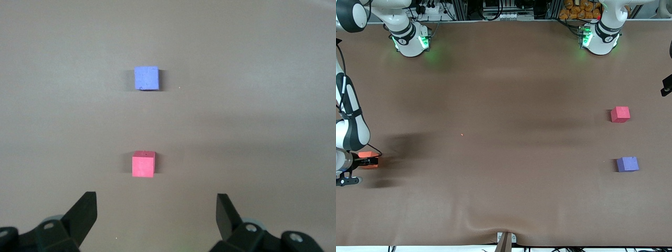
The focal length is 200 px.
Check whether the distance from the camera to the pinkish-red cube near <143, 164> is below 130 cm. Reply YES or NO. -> YES
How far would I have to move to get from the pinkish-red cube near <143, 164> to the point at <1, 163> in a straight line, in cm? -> 45.2 cm
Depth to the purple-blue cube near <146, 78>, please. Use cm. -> 53.4 cm
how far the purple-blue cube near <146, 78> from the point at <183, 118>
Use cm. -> 16.5 cm
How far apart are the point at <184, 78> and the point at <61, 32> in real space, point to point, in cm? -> 37.1 cm
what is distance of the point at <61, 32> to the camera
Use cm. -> 56.8 cm
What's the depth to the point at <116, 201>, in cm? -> 65.2 cm
